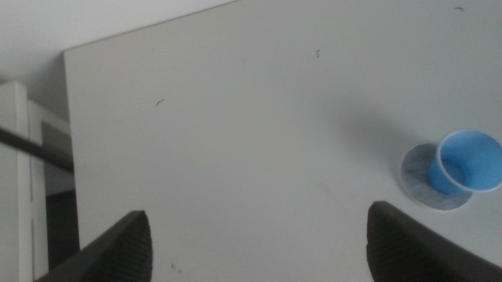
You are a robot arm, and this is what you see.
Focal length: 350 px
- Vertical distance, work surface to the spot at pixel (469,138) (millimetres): 73
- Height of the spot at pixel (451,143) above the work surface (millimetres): 56
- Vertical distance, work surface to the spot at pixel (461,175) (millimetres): 21
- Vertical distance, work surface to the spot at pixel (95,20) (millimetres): 57
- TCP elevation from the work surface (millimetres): 342
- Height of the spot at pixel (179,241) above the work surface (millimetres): 0
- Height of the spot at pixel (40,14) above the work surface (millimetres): 100
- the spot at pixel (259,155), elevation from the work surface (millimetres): 0
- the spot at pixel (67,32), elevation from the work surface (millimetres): 51
